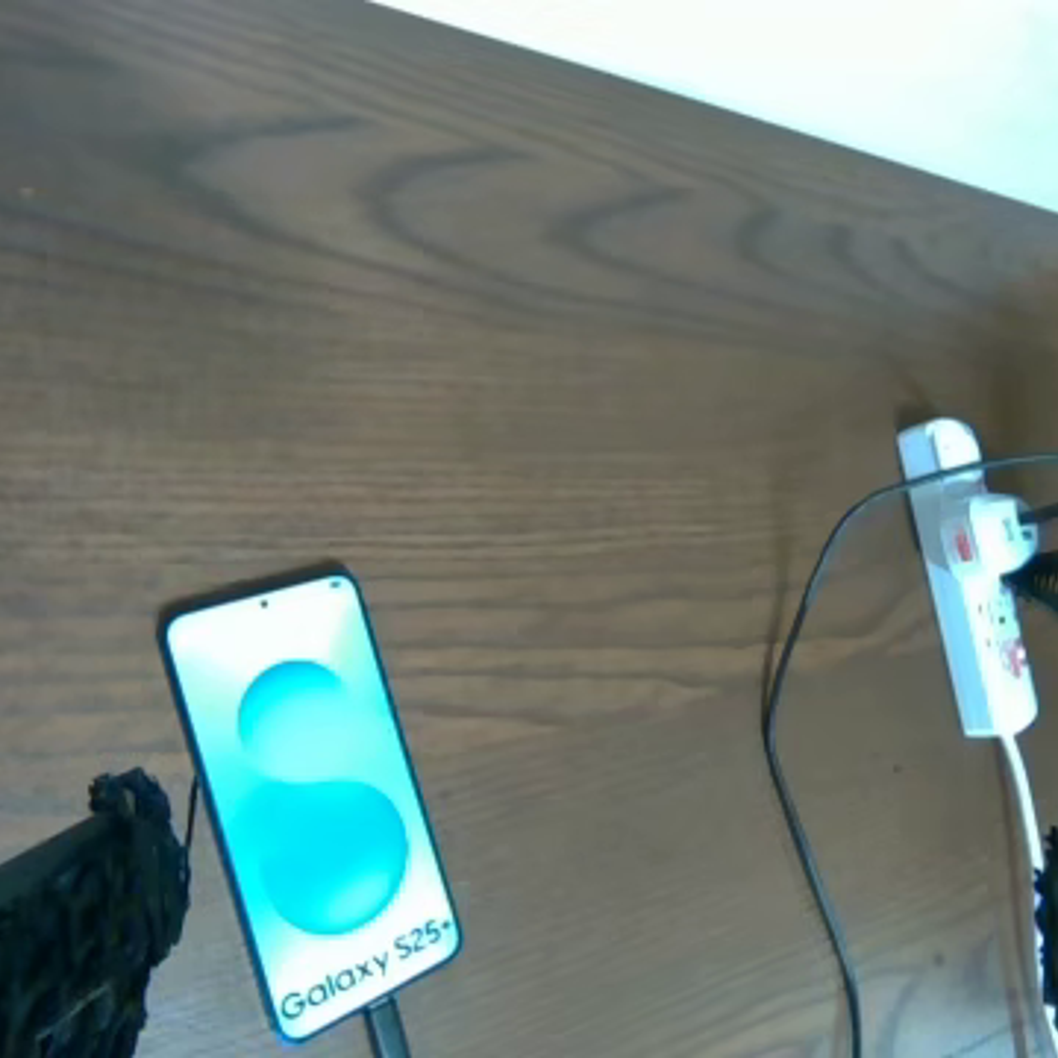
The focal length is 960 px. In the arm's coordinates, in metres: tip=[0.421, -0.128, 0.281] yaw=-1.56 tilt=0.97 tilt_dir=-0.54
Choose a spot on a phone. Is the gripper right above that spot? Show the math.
Phone: pixel (268, 645)
Where the gripper would land: (85, 845)
Offset right in the picture ≈ 0.048 m
Offset up in the picture ≈ 0.070 m
Picture right, in the arm's axes = (cos(yaw), sin(yaw)) = (cos(-1.56), sin(-1.56)) = (0.011, -1.000)
Picture up, in the arm's axes = (-sin(yaw), cos(yaw)) = (1.000, 0.011)
Move = offset right × picture right + offset up × picture up = 0.048 × (0.011, -1.000) + 0.070 × (1.000, 0.011) = (0.071, -0.047) m
Goal = tip + move = (0.421, -0.128) + (0.071, -0.047) = (0.492, -0.175) m
Distance to move = √(0.071² + (-0.047)²) = 0.085 m
Lined up (within 0.02 m)? 0.085 ≥ 0.02, so no
